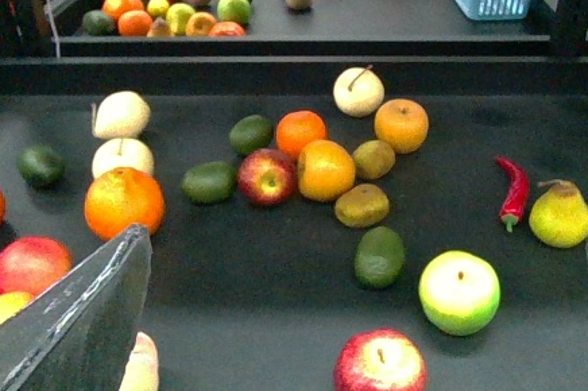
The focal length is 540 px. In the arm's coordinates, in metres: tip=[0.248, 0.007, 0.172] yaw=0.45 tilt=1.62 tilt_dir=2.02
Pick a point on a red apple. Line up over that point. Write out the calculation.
Red apple: pixel (382, 379)
Spot straight below the gripper: below the image
Offset right in the image ≈ 0.034 m
Offset up in the image ≈ 0.226 m
Image right, in the arm's axes = (cos(yaw), sin(yaw)) = (cos(0.45), sin(0.45)) = (0.900, 0.435)
Image up, in the arm's axes = (-sin(yaw), cos(yaw)) = (-0.435, 0.900)
Move = offset right × image right + offset up × image up = 0.034 × (0.900, 0.435) + 0.226 × (-0.435, 0.900) = (-0.068, 0.218) m
Goal = tip + move = (0.248, 0.007) + (-0.068, 0.218) = (0.180, 0.225) m
Length of the move = √((-0.068)² + 0.218²) = 0.228 m
Lined up before the move (within 0.02 m)? 0.228 ≥ 0.02, so no
